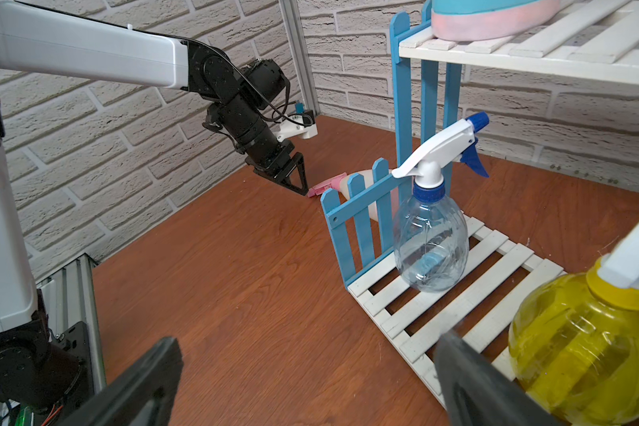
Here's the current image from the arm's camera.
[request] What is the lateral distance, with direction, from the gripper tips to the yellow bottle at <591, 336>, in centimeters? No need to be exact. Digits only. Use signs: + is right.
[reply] 20
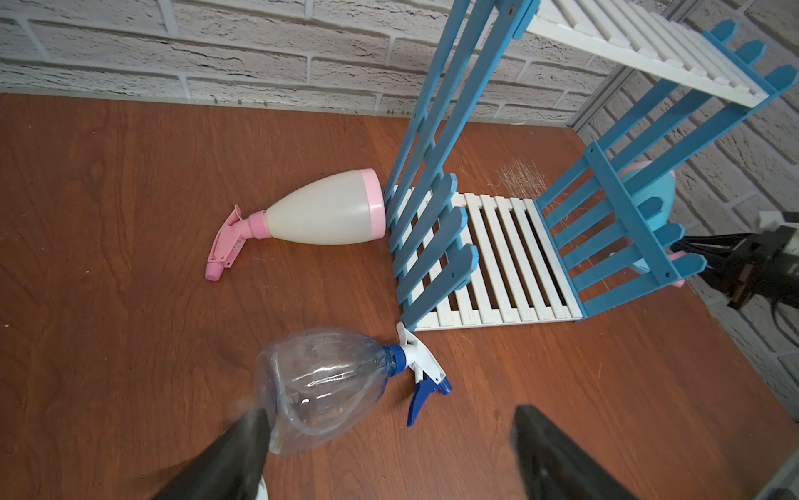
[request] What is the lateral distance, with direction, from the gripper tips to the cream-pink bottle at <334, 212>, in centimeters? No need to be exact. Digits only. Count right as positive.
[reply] -7
